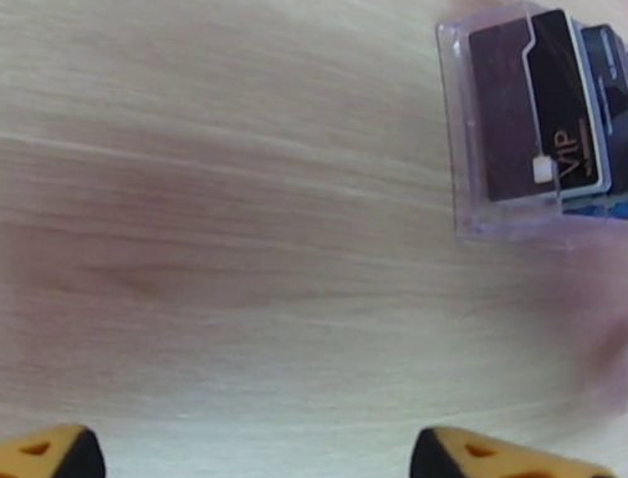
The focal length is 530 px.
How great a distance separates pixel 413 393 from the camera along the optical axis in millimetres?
201

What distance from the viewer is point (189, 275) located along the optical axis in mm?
162

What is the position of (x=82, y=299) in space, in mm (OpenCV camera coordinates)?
(-68, 19, 144)

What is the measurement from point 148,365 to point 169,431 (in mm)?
22

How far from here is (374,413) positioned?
190 millimetres

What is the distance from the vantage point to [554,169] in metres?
0.21

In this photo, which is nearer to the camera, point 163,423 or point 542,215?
point 163,423

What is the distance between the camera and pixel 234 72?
0.18m

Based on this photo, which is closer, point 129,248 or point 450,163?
point 129,248

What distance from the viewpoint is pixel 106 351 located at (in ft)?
0.48

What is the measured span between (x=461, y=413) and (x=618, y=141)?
14.1cm

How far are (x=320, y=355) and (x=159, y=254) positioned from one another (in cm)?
6.6

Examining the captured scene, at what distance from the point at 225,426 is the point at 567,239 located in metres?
0.21

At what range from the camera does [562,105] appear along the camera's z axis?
20.5 centimetres

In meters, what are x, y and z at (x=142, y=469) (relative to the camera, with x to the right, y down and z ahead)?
(-0.051, 0.073, 0.145)

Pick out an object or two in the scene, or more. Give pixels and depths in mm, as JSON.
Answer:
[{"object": "credit cards", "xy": [542, 113], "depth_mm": 209}]

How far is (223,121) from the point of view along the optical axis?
17.5 cm
